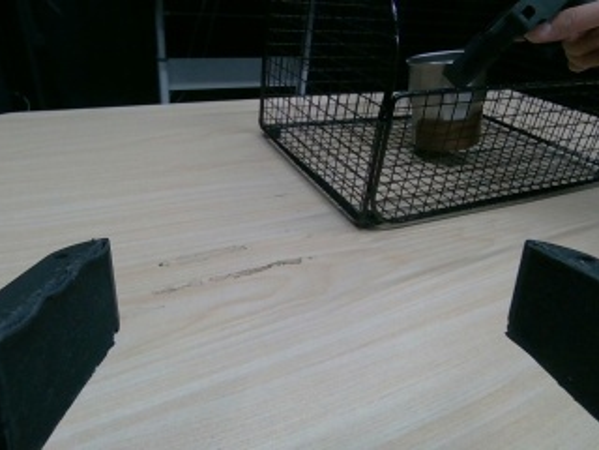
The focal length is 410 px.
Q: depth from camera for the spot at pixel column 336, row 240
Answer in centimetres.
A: About 28.7 cm.
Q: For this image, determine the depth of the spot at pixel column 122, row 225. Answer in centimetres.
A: It's about 27.7 cm away.
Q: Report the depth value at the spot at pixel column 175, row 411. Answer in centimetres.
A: Around 16.7 cm.
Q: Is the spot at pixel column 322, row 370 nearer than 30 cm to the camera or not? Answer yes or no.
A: Yes.
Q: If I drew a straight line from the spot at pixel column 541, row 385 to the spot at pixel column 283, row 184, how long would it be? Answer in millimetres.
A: Somewhere around 228 mm.
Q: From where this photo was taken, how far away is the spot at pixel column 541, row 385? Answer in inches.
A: About 7.9 in from the camera.
